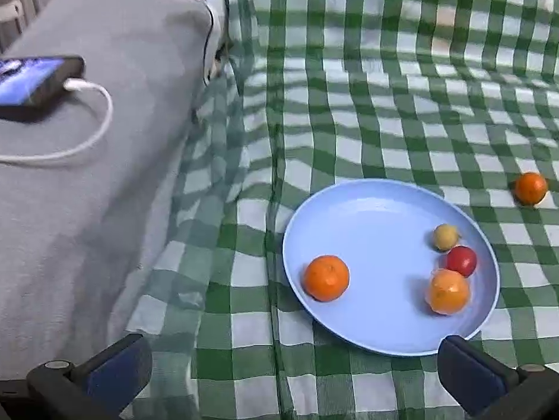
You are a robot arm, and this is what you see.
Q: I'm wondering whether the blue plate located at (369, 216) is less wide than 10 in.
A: yep
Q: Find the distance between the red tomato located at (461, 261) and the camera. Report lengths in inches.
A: 14.8 in
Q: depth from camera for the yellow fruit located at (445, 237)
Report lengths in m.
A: 0.399 m
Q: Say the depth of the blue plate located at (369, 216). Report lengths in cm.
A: 42.8 cm
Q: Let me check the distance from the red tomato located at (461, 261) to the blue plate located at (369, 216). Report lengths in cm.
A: 10.1 cm
